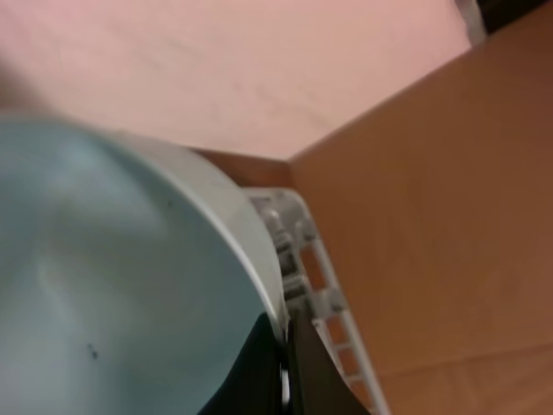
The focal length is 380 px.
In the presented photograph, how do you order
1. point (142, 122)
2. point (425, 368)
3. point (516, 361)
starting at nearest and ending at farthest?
point (142, 122)
point (516, 361)
point (425, 368)

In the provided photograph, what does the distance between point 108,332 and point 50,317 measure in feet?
0.077

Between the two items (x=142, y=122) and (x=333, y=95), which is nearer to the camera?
(x=142, y=122)

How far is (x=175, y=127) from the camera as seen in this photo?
452 mm

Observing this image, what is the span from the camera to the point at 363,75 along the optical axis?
0.508 m

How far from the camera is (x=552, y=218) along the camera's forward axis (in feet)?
1.565

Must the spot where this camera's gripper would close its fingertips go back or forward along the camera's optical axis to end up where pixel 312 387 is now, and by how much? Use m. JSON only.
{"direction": "back", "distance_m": 0.033}

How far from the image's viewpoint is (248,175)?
1.991 ft

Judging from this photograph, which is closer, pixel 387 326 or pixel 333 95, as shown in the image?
pixel 333 95

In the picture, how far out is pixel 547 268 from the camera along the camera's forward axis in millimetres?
481

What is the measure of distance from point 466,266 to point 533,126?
0.209 meters

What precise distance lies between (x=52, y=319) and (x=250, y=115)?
387mm

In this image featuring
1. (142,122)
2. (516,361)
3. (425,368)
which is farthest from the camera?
(425,368)

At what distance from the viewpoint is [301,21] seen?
0.360 meters

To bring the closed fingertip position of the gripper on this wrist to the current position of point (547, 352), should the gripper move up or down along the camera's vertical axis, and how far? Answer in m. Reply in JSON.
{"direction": "down", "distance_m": 0.153}

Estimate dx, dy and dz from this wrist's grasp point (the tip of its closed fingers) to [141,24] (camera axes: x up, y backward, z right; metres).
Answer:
(0.178, -0.196, -0.106)

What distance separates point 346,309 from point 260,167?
11.36 inches

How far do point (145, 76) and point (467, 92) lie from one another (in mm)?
439

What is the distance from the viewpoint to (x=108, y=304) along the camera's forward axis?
0.156 metres

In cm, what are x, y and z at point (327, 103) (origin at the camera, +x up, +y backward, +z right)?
(15.3, -54.7, 7.5)

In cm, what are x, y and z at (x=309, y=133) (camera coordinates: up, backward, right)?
(12.4, -62.2, 5.5)

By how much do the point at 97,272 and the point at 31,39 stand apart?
0.215 metres

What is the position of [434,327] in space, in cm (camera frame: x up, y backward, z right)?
(-18.2, -56.3, 23.9)

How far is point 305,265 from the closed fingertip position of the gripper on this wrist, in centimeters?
41.5

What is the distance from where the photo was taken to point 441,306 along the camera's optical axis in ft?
1.825

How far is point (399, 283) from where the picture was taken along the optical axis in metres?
0.594

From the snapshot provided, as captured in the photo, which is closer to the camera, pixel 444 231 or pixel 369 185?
pixel 444 231
